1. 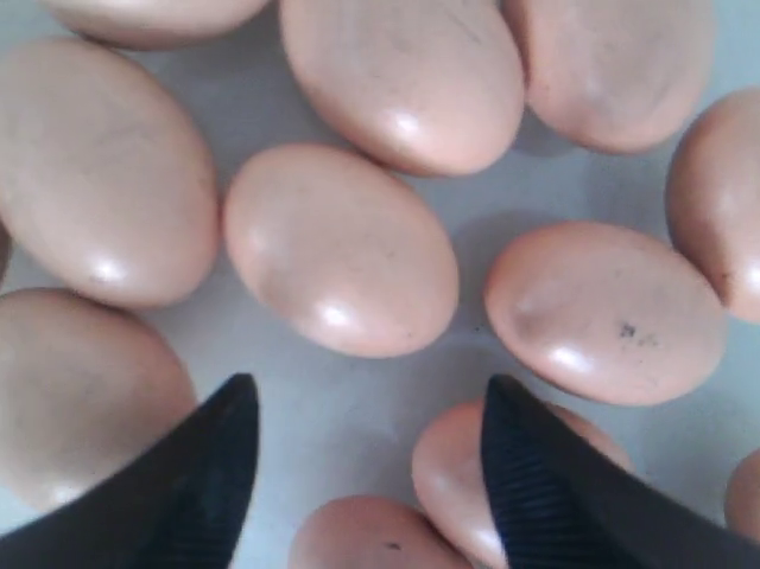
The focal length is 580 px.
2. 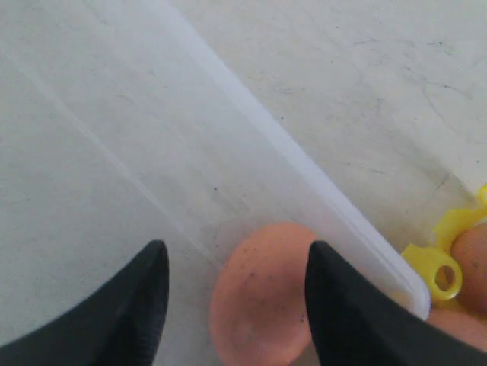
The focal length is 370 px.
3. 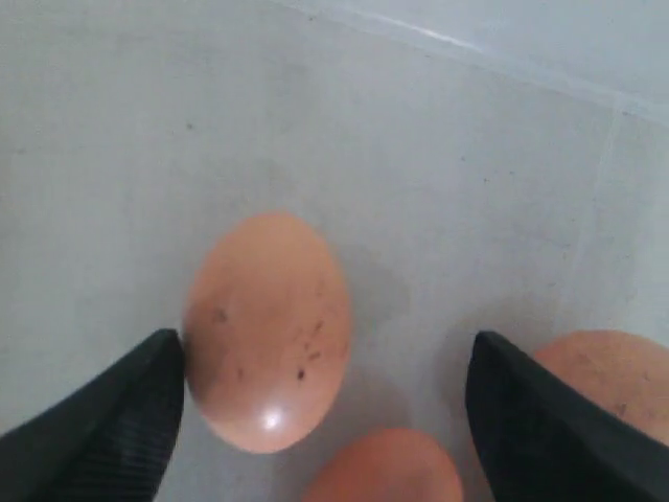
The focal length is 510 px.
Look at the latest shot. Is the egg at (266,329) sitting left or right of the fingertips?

left

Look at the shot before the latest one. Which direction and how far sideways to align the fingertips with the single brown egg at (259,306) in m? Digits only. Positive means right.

0.006

